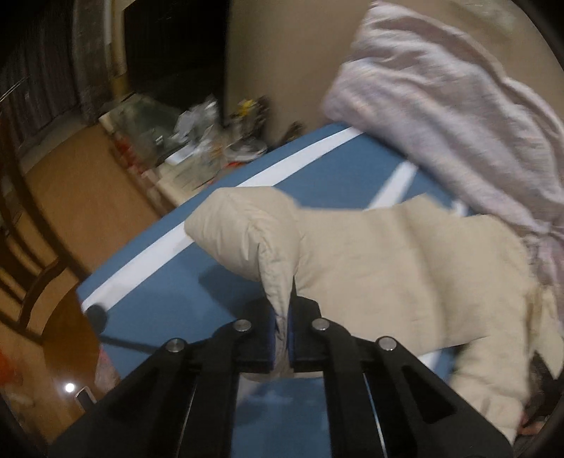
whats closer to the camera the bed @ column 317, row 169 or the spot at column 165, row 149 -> bed @ column 317, row 169
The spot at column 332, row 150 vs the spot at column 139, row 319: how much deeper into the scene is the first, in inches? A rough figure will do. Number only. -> 7
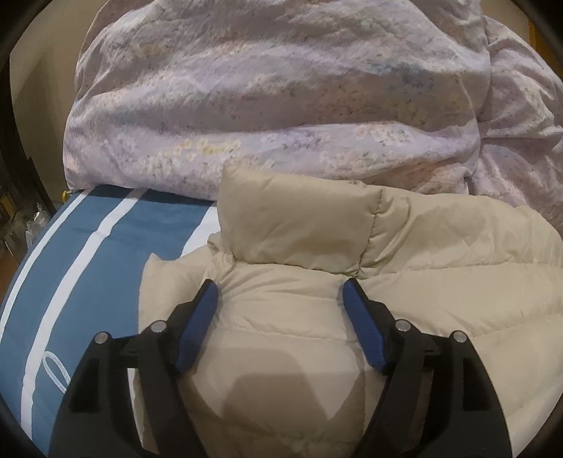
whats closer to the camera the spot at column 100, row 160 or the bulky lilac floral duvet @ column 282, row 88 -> bulky lilac floral duvet @ column 282, row 88
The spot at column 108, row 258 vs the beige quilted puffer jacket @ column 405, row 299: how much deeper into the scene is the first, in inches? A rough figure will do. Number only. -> 2
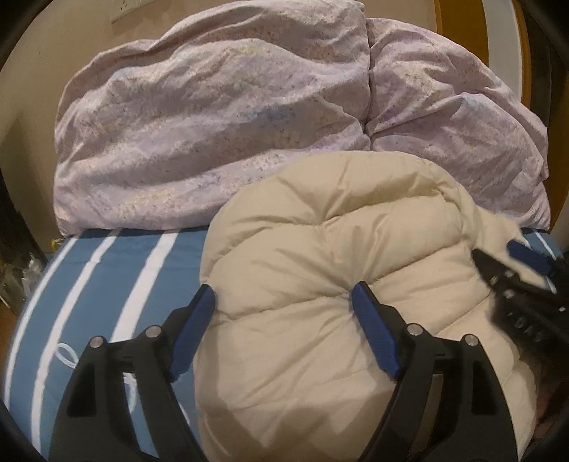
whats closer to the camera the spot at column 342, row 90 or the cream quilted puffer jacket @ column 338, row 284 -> cream quilted puffer jacket @ column 338, row 284
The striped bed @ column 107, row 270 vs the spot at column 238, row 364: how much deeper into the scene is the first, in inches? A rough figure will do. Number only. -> 6
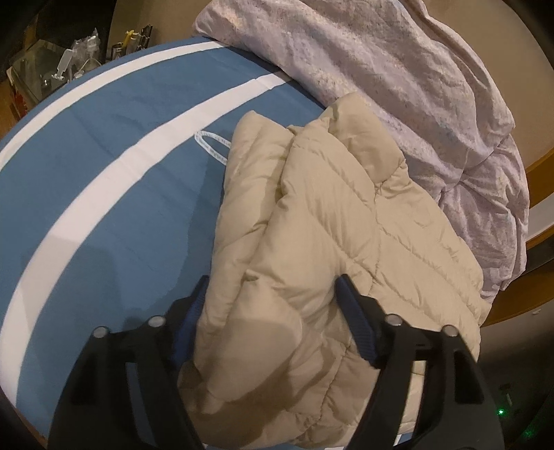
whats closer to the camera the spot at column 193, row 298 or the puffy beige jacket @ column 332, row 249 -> spot at column 193, row 298
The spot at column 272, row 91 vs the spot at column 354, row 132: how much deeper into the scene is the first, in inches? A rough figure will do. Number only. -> 4
